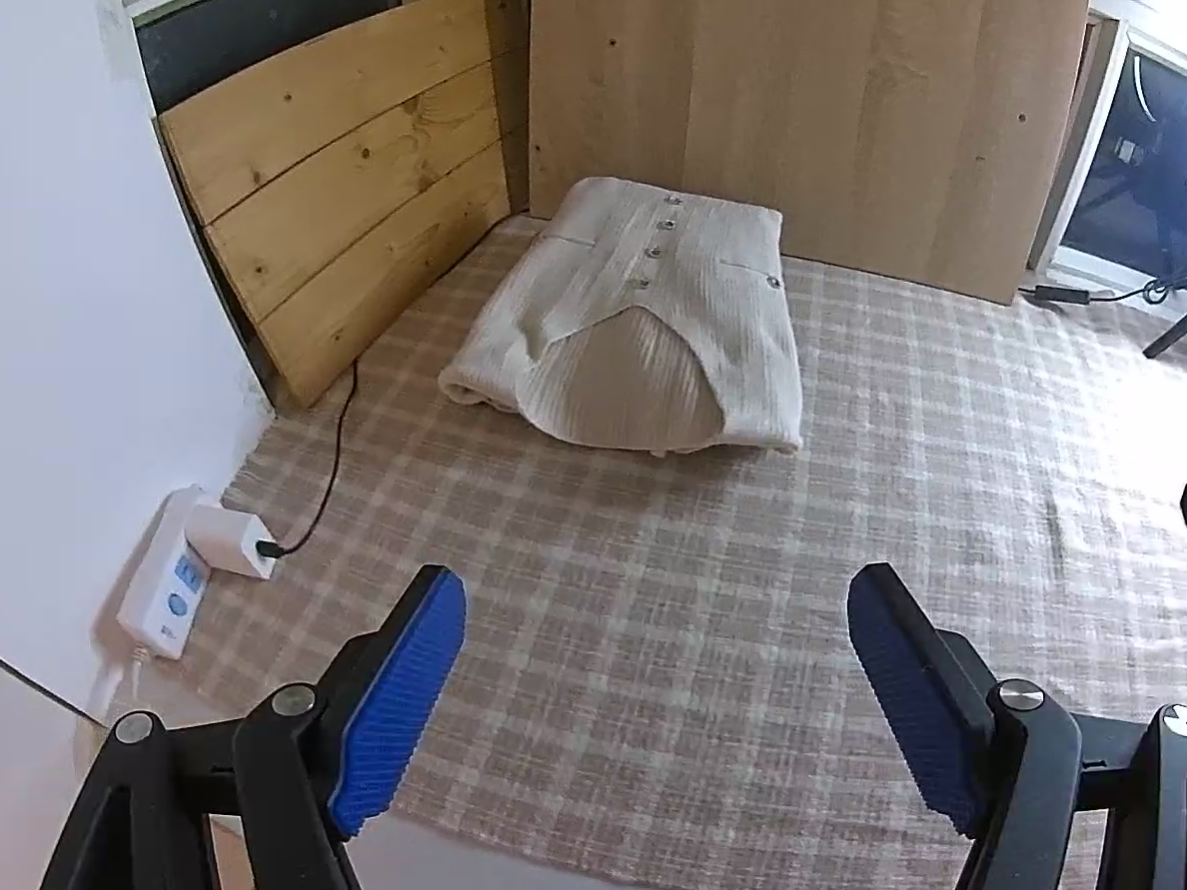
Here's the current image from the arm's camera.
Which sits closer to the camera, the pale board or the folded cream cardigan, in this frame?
folded cream cardigan
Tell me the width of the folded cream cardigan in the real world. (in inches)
9.4
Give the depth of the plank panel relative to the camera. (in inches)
17.4
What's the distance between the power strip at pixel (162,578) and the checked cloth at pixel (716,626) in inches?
14.1
